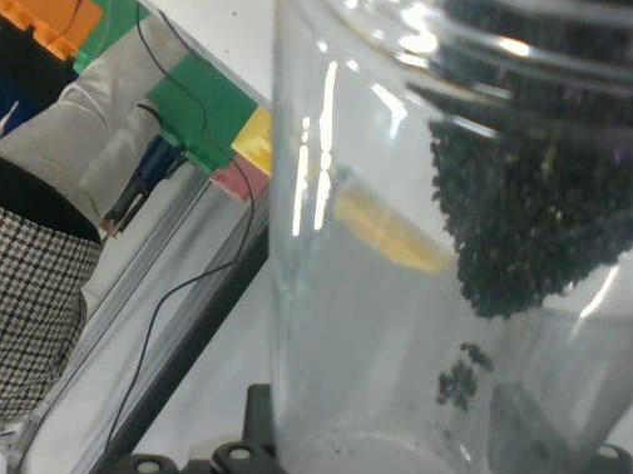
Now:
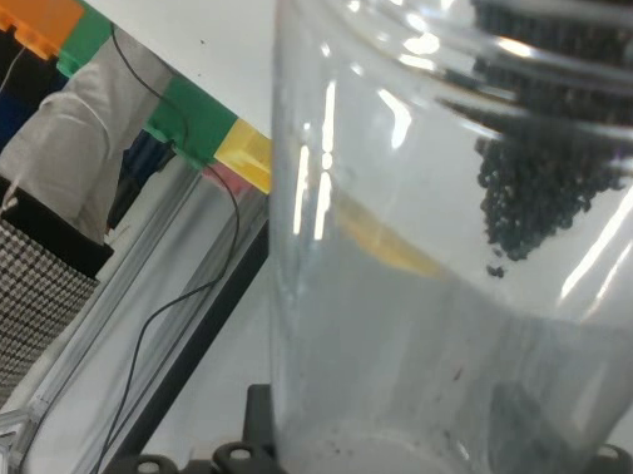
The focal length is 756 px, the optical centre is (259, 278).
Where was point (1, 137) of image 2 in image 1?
hidden
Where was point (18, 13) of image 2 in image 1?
[37, 13]
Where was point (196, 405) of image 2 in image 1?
[199, 403]
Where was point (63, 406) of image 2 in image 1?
[64, 406]
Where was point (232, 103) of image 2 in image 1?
[261, 82]
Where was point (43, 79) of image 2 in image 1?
[59, 80]
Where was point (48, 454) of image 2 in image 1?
[48, 453]
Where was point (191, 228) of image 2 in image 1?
[198, 233]
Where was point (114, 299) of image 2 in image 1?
[119, 301]
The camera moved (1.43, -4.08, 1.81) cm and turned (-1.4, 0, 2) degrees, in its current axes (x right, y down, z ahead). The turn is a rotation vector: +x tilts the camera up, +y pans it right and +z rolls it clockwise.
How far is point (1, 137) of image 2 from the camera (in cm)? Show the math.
Match in image 1: hidden, so can't triangulate
Depth: about 223.9 cm
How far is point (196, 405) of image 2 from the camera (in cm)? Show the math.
Match in image 1: (199, 403)
Lens distortion: small
With the camera's turn undone = (199, 403) rotated by (1.4, 0, -2) degrees = (203, 386)
Disparity in y = 386 - 405 = -19 px
Pixels from centre = 386 - 278 = 108 px
Depth = (focal length * move down - pixels from centre * move ahead) / disparity = (756 * (-4.08) - 108 * 1.81) / (-19) = (-3084.48 - 195.48) / (-19) = -3279.96 / (-19) = 172.6 cm
